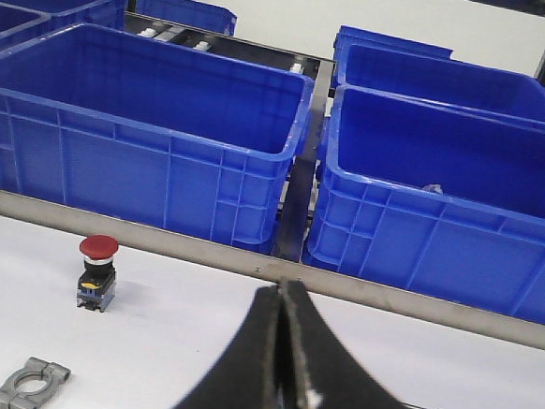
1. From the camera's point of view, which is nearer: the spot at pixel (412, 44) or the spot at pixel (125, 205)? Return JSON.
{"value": "spot at pixel (125, 205)"}
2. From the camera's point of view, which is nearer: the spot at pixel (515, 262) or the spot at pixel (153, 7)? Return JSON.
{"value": "spot at pixel (515, 262)"}
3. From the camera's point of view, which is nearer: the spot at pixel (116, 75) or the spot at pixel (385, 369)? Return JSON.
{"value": "spot at pixel (385, 369)"}
